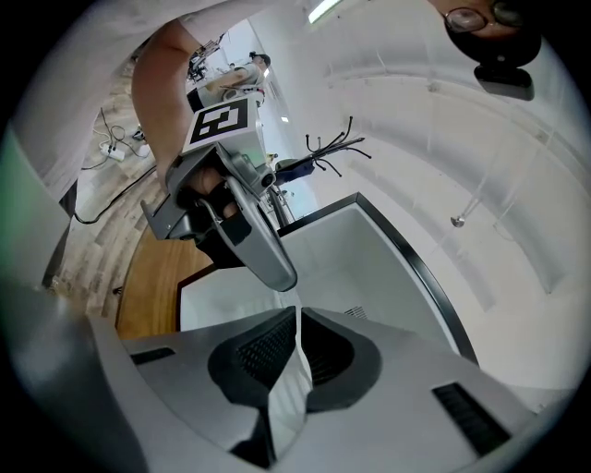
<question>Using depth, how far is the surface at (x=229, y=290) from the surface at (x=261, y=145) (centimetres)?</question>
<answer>roughly 34.1cm</answer>
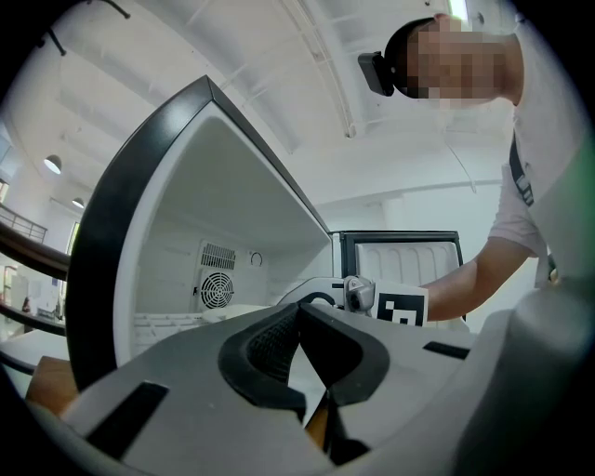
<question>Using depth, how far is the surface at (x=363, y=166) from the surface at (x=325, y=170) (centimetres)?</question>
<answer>roughly 68.4cm</answer>
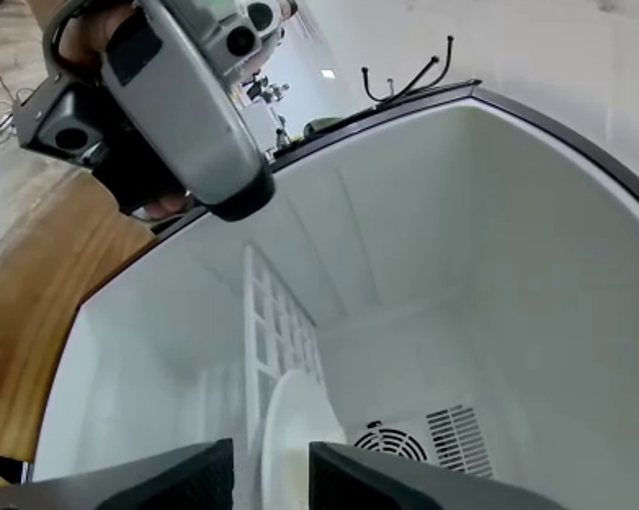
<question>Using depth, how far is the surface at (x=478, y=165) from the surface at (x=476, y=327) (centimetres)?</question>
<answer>roughly 17.1cm</answer>
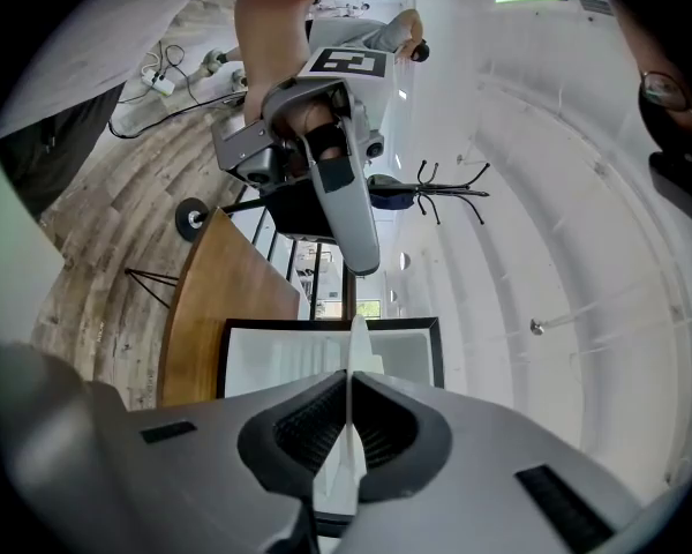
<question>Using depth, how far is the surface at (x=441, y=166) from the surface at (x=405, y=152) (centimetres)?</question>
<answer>roughly 88.4cm</answer>
